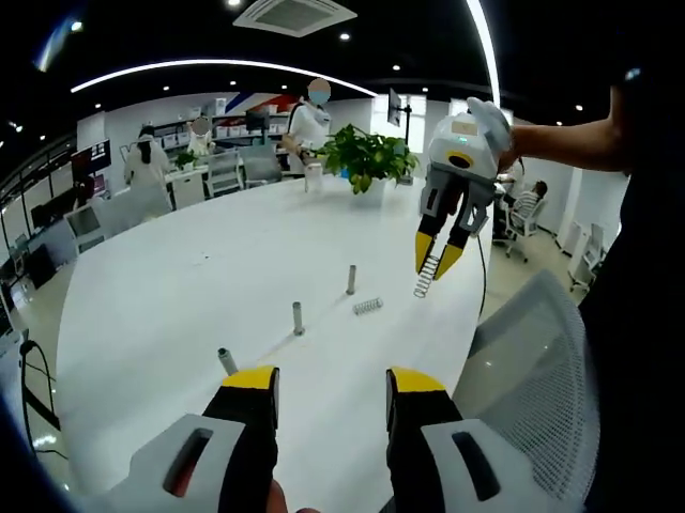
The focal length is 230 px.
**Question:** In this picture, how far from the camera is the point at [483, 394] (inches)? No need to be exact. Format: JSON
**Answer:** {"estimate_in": 10}

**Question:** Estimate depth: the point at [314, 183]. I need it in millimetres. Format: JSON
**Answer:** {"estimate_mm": 1027}

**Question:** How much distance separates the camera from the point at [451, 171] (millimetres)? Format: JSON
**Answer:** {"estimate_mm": 213}

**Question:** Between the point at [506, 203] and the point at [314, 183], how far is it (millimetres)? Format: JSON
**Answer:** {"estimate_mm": 2896}

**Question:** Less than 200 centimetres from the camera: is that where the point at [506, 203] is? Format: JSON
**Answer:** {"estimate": false}

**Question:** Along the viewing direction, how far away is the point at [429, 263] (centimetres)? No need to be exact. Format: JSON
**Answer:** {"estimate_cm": 25}

